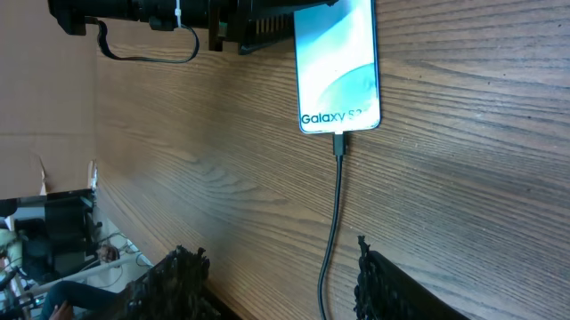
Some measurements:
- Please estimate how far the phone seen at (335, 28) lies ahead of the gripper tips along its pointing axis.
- 22.6 cm from the fingertips.
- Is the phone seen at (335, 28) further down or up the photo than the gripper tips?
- In the photo, the phone seen at (335, 28) appears further up.
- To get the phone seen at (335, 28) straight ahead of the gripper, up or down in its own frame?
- Move up.
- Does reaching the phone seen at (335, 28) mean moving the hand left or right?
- Right.
